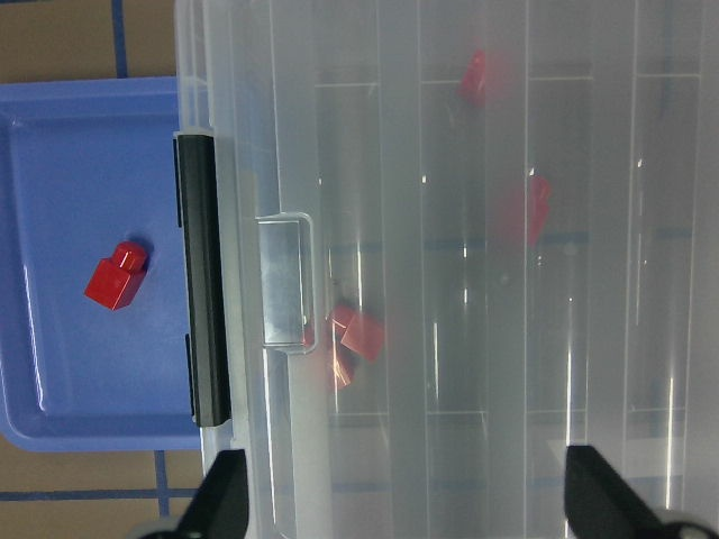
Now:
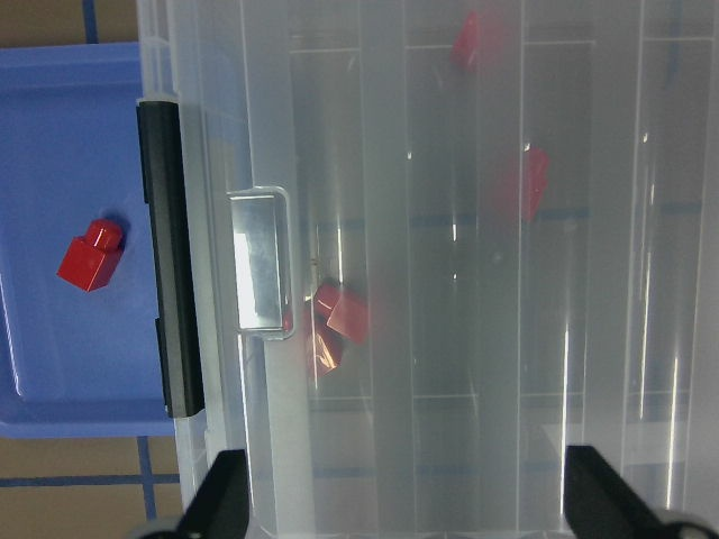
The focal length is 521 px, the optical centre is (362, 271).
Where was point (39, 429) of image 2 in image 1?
[61, 443]
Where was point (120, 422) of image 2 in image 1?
[139, 437]
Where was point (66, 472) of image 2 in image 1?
[84, 486]
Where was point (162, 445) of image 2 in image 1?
[179, 459]
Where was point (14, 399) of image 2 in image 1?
[36, 414]
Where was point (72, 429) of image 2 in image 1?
[92, 443]
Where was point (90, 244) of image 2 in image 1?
[116, 265]
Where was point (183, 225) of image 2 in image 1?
[215, 247]
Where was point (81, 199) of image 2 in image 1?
[108, 222]
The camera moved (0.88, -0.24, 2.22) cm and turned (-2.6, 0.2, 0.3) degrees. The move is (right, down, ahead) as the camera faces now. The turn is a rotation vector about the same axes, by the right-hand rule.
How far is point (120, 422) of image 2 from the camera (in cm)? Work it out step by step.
Same point in image 1: (139, 437)
Lens distortion: small
Without the rotation = (139, 437) rotated by (2.6, -0.2, -0.3) degrees = (141, 413)
Parallax in x = 141 − 120 = 21 px
Pixels from centre = 141 − 362 = -221 px
Depth = (focal length × move right − pixels from centre × move ahead) ÷ parallax = (521 × 0.88 − (-221) × 2.22) ÷ 21 = (458.48 − (-490.62)) ÷ 21 = 949.1 ÷ 21 = 45.2 cm
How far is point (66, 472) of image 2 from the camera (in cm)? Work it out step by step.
Same point in image 1: (84, 486)
Lens distortion: small
Without the rotation = (84, 486) rotated by (2.6, -0.2, -0.3) degrees = (88, 461)
Parallax in x = 88 − 66 = 22 px
Pixels from centre = 88 − 362 = -274 px
Depth = (focal length × move right − pixels from centre × move ahead) ÷ parallax = (521 × 0.88 − (-274) × 2.22) ÷ 22 = (458.48 − (-608.28)) ÷ 22 = 1066.76 ÷ 22 = 48.5 cm
